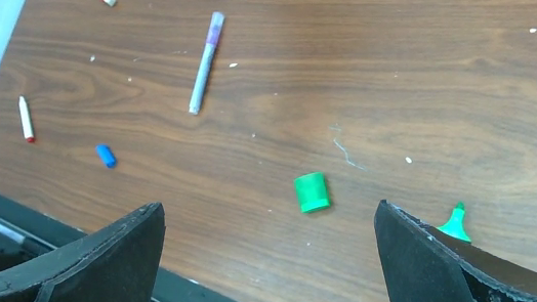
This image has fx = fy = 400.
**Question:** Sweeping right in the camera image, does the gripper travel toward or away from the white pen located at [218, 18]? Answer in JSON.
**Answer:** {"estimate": "away from"}

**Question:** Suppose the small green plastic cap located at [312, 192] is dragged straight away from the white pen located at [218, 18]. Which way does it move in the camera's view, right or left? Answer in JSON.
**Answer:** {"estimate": "right"}

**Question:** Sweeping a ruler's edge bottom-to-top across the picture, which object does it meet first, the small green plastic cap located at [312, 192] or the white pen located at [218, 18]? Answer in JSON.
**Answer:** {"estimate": "the small green plastic cap"}

